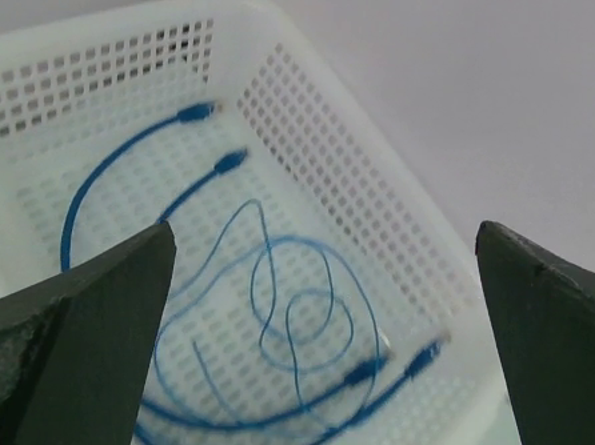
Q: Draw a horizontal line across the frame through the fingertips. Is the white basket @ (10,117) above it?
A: yes
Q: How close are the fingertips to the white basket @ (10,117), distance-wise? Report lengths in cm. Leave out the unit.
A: 27.8
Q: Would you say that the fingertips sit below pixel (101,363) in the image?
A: no
